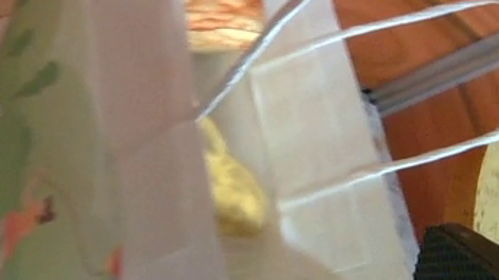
- the tan bun near (223, 5) lateral displacement: Right: 2 cm
- depth to the tan bun near (223, 5): 26 cm
